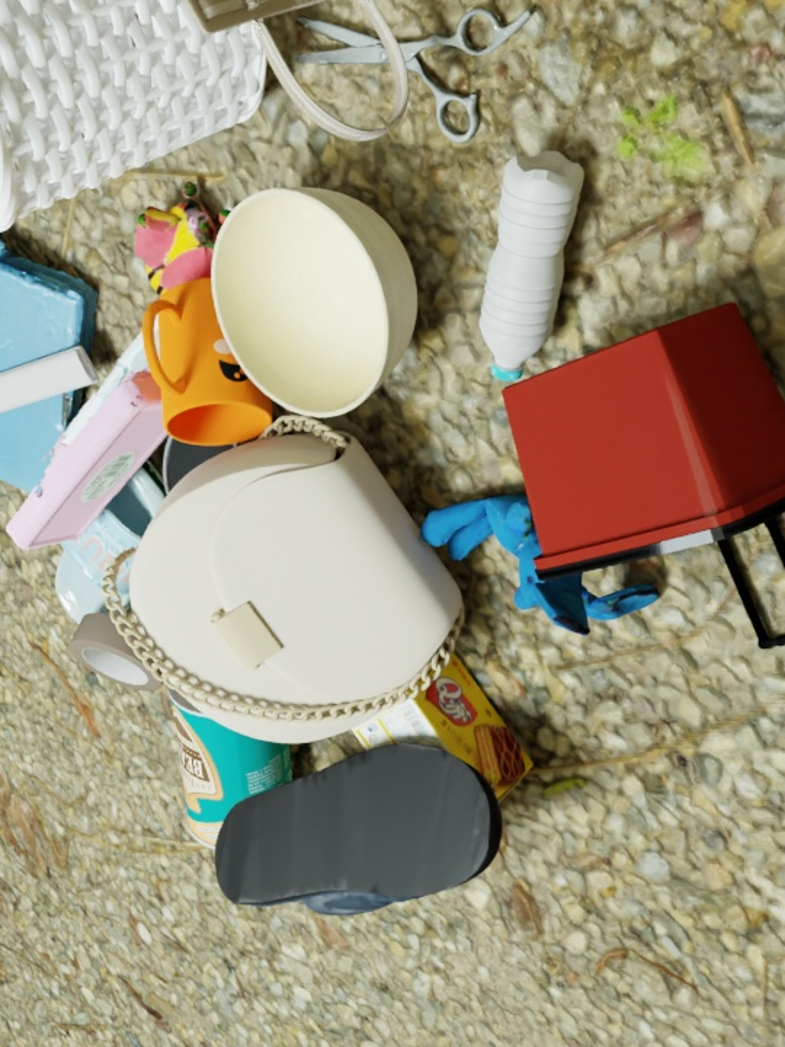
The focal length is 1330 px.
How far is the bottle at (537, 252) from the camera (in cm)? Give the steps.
Endpoints: (548, 150), (508, 382)
Real span ~ 13.8 cm
Span in the image = sqrt((548 - 508)**2 + (382 - 150)**2) = 235 px
Distance = focal length * real span / span in the image = 1330 * 13.8 / 235 = 78.1 cm
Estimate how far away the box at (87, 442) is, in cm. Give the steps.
Endpoints: (147, 363), (13, 541)
Real span ~ 17.7 cm
Span in the image = sqrt((147 - 13)**2 + (541 - 363)**2) = 223 px
Distance = focal length * real span / span in the image = 1330 * 17.7 / 223 = 105.6 cm
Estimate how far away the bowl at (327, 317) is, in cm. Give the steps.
Endpoints: (314, 188), (314, 418)
Real span ~ 15.1 cm
Span in the image = 418 - 188 = 230 px
Distance = focal length * real span / span in the image = 1330 * 15.1 / 230 = 87.3 cm
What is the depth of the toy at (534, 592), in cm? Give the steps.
Endpoints: (422, 526), (658, 596)
Real span ~ 15.8 cm
Span in the image = sqrt((658 - 422)**2 + (596 - 526)**2) = 246 px
Distance = focal length * real span / span in the image = 1330 * 15.8 / 246 = 85.4 cm
